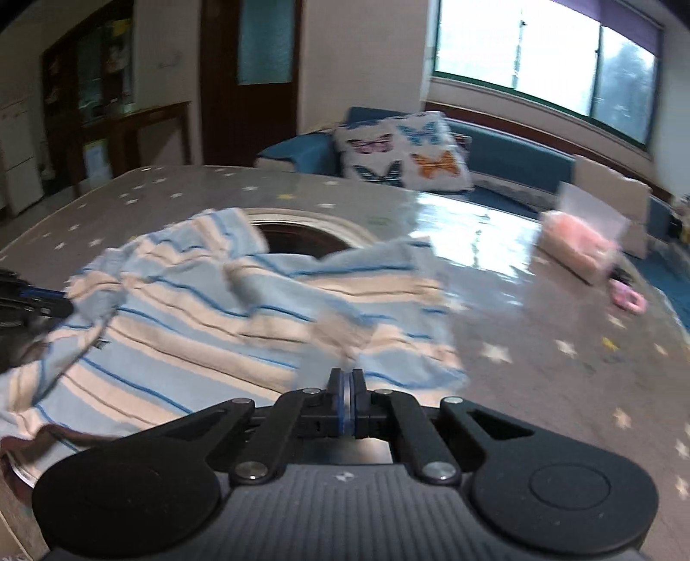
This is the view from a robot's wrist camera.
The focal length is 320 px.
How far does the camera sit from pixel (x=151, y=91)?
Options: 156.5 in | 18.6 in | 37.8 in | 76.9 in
76.9 in
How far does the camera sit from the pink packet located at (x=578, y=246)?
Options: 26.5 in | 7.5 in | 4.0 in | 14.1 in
14.1 in
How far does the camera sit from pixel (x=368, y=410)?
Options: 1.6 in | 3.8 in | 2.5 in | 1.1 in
3.8 in
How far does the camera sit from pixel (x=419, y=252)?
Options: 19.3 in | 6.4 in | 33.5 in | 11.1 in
11.1 in
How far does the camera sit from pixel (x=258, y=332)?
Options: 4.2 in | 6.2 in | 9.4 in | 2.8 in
9.4 in
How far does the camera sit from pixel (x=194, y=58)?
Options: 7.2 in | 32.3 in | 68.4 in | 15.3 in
68.4 in
